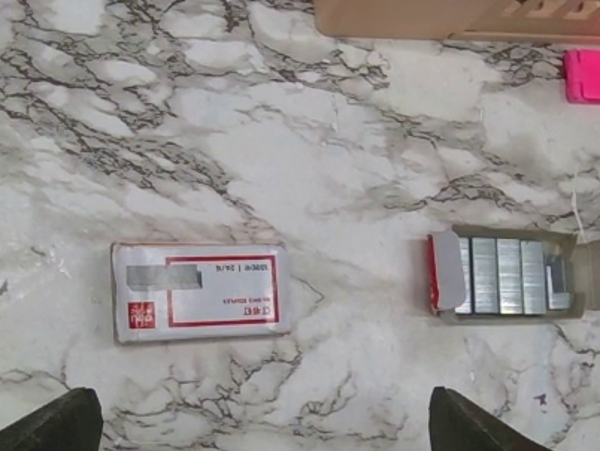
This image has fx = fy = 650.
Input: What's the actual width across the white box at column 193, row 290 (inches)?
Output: 1.4 in
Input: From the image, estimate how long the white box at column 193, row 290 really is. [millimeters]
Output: 65 mm
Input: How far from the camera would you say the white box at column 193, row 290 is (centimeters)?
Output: 24.8 cm
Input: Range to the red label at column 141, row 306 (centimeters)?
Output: 24.3 cm
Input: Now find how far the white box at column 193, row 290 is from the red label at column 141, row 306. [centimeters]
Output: 2.1 cm
